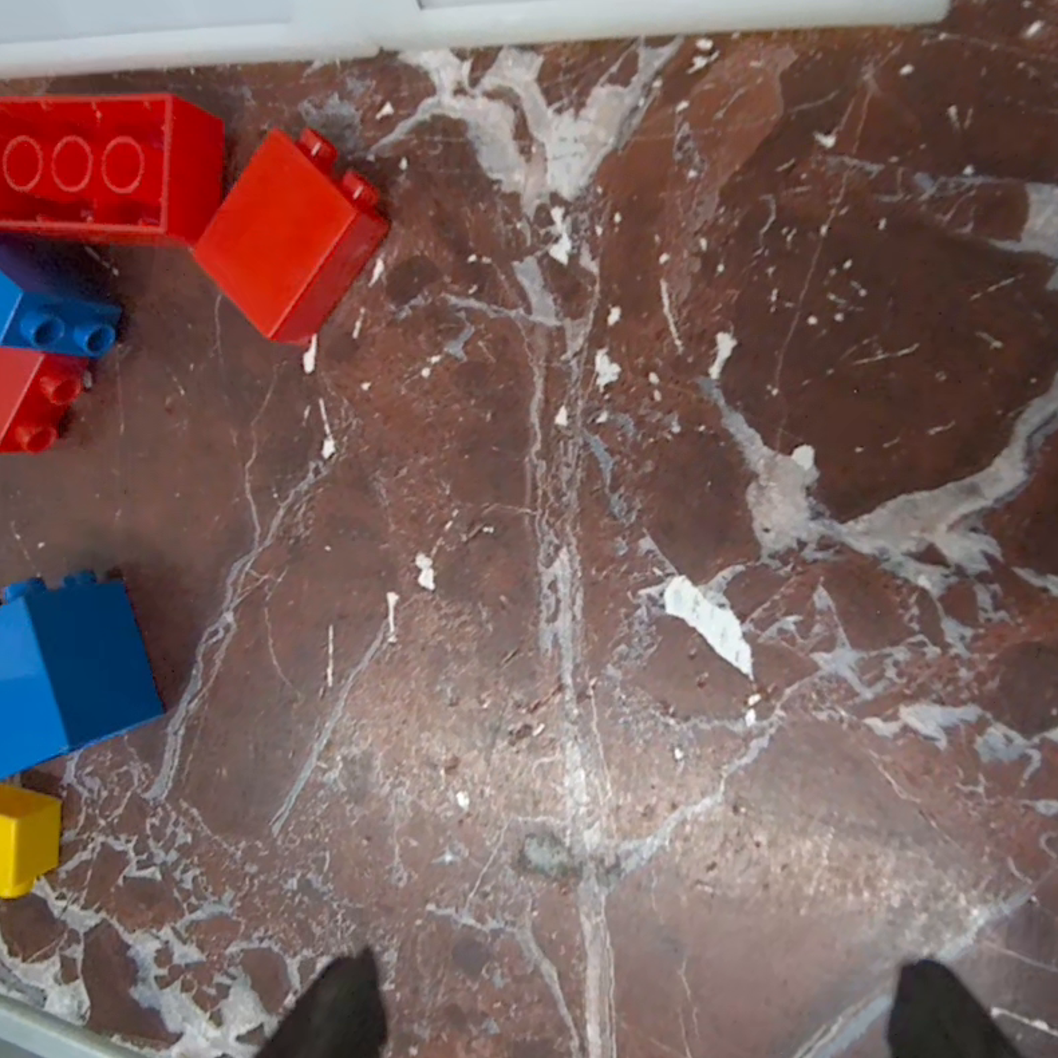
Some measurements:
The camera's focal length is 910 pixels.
**Question:** If this picture were rotated 180 degrees, would the red lego at 295,233 end up to the left or right of the blue lego at 44,652?
**Answer:** Left.

**Question:** To line the blue lego at 44,652 up horizontally with the red lego at 295,233 in the image, which way should it slide, right or left?
**Answer:** Right.

